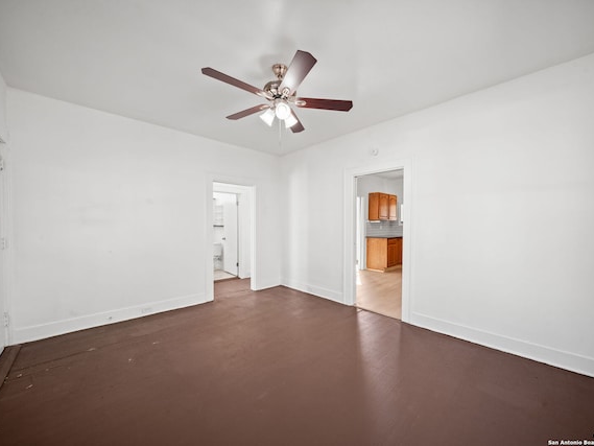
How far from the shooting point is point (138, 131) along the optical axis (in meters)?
3.43

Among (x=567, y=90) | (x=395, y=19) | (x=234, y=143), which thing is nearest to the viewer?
(x=395, y=19)

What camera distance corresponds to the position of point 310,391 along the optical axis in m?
1.91

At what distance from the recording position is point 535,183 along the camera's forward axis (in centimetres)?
225

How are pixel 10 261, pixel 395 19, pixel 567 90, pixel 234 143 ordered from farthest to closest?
1. pixel 234 143
2. pixel 10 261
3. pixel 567 90
4. pixel 395 19

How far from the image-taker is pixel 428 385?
1.94 meters

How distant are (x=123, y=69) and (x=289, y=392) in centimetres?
312

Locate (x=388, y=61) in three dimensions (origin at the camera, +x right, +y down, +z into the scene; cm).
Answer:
(80, -140, 211)

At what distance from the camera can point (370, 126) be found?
3.56 meters

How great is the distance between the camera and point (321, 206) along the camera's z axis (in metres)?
4.30

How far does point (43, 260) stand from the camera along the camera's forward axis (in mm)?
2834

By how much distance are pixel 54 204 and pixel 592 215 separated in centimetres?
531

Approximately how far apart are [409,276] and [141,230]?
3666mm

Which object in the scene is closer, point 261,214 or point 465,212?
point 465,212

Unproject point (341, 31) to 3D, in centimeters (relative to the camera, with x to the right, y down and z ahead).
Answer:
(33, -140, 179)

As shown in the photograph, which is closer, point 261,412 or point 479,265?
point 261,412

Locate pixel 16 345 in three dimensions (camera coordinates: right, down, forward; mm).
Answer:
(-2922, 1273, 2655)

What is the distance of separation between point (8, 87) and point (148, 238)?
2.06 metres

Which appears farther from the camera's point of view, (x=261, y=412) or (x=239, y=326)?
(x=239, y=326)

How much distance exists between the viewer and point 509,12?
1601mm

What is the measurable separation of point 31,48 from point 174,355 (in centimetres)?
289

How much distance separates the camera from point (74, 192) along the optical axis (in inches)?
118

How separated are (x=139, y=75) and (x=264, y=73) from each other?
1.20 metres
